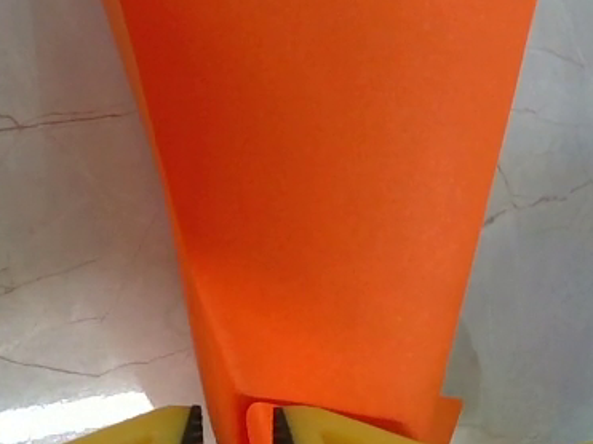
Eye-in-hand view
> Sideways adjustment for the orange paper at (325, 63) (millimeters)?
From here, 15 millimetres to the right.
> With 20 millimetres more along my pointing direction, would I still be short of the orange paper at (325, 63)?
Yes.
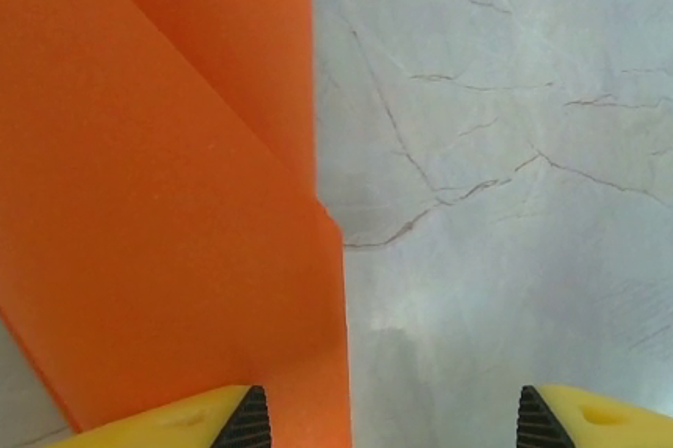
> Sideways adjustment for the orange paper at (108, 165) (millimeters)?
From here, 42 millimetres to the left.
